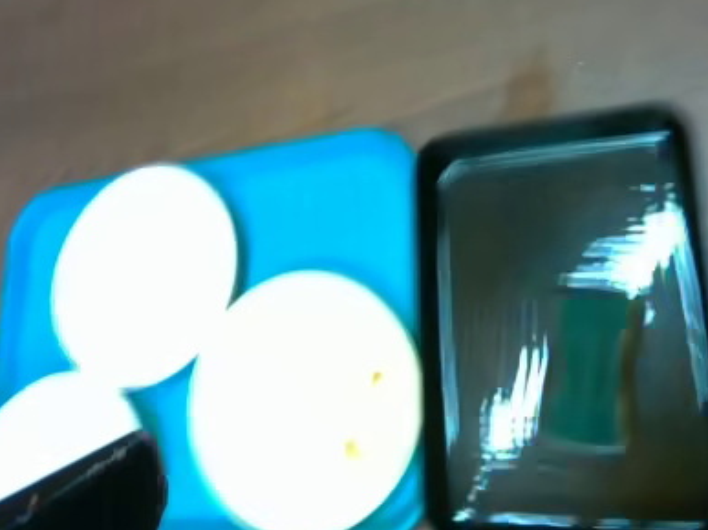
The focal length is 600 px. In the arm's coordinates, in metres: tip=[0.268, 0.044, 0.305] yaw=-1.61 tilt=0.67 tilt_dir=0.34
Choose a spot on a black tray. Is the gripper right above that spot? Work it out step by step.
Black tray: at (427, 340)
Spot straight below the gripper: (583, 386)
Error right in the picture ≈ -0.108 m
Error up in the picture ≈ 0.031 m
Picture right, in the arm's axes = (cos(yaw), sin(yaw)) = (cos(-1.61), sin(-1.61)) = (-0.039, -0.999)
Picture up, in the arm's axes = (-sin(yaw), cos(yaw)) = (0.999, -0.039)
Move = error right · picture right + error up · picture up = -0.108 · (-0.039, -0.999) + 0.031 · (0.999, -0.039) = (0.035, 0.107) m
Goal = tip + move = (0.268, 0.044) + (0.035, 0.107) = (0.303, 0.151) m
Length of the move = √(0.035² + 0.107²) = 0.113 m
Lined up (within 0.02 m)? 0.113 ≥ 0.02, so no
